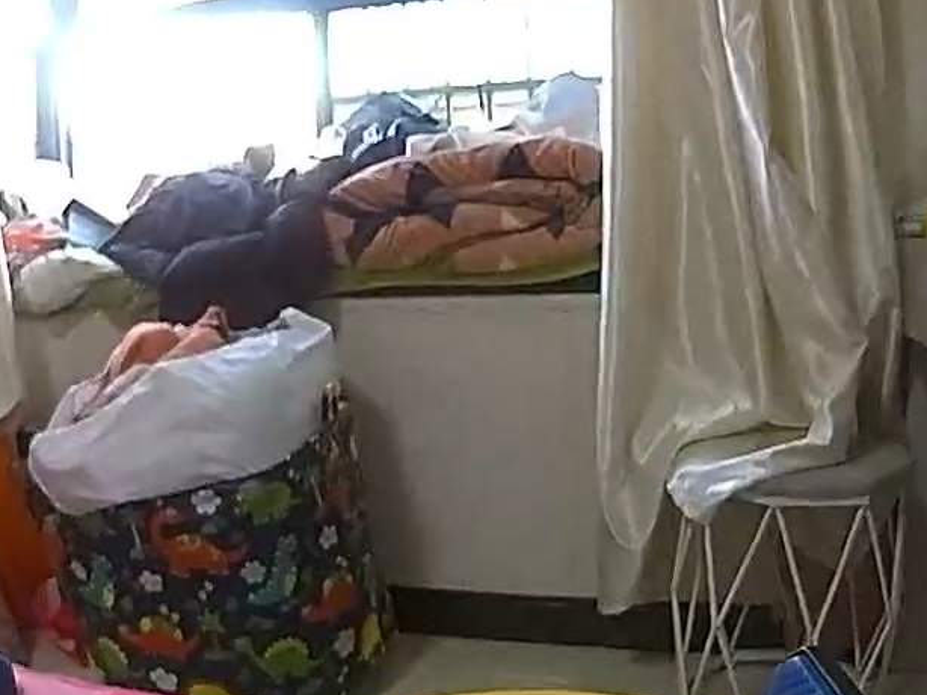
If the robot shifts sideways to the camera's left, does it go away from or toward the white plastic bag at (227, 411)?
Toward

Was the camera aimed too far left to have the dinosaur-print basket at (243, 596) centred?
No

